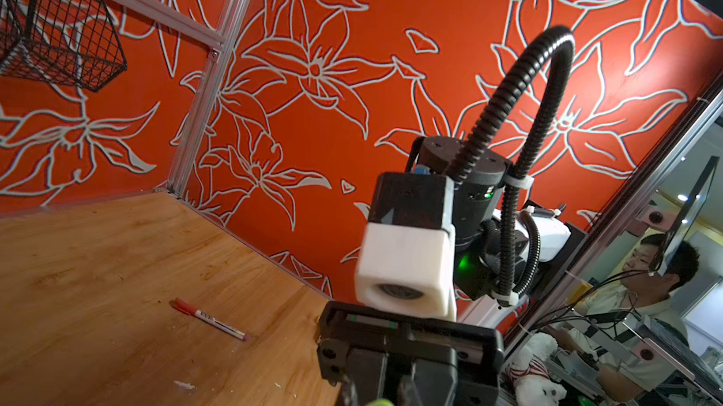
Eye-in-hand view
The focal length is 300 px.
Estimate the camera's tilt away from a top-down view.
76 deg.

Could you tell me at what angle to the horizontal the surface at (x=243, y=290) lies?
0 deg.

